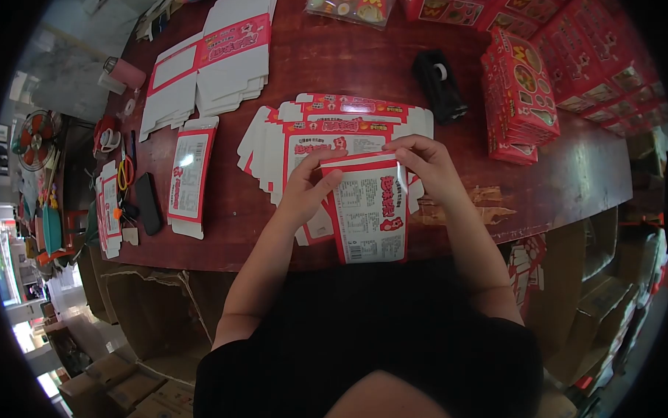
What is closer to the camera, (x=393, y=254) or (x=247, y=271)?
(x=247, y=271)

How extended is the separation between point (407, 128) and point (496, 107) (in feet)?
0.68

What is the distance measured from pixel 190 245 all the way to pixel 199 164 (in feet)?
0.60

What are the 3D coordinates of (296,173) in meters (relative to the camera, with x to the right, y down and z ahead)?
(-0.053, -0.049, 0.310)

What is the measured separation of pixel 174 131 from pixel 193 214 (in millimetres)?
247

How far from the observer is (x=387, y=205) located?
1.078 feet

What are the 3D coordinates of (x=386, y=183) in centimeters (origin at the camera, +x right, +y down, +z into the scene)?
(7.3, -3.5, 30.8)

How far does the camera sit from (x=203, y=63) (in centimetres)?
42.5

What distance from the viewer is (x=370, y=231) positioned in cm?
35.5

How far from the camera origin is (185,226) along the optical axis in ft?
1.46

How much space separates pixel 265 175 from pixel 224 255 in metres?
0.20

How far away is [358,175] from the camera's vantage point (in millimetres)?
305

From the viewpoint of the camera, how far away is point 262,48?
0.41 metres

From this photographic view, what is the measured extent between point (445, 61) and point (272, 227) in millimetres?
439

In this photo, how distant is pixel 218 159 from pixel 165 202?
0.20m

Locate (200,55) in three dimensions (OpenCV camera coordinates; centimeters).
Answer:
(-36.4, -41.1, 42.7)

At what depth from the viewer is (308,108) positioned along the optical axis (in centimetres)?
41.6

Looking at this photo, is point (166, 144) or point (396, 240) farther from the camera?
point (166, 144)

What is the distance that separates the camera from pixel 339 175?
0.981 feet

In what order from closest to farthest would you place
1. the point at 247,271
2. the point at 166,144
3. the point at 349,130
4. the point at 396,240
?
the point at 247,271
the point at 396,240
the point at 349,130
the point at 166,144

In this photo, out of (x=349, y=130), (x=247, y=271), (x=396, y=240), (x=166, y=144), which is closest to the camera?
(x=247, y=271)

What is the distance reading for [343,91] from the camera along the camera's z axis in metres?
0.42
